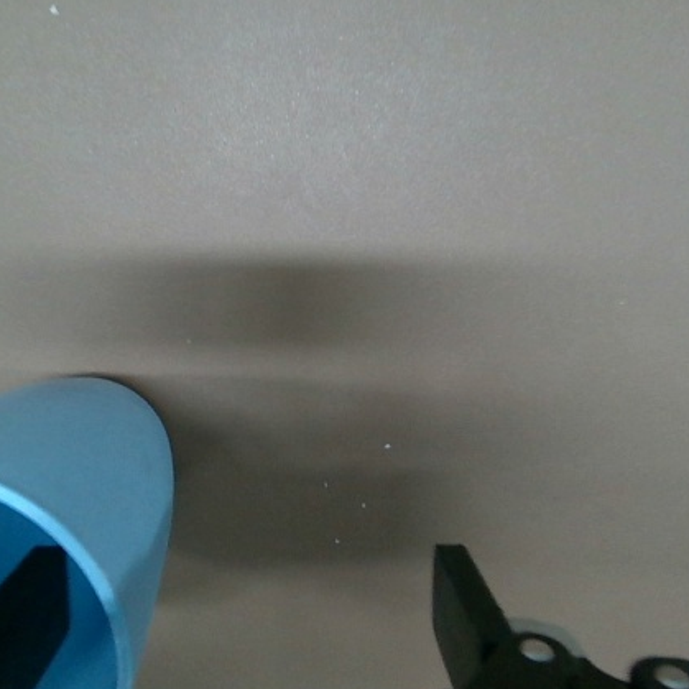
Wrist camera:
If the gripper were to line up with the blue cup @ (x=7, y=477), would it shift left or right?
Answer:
left
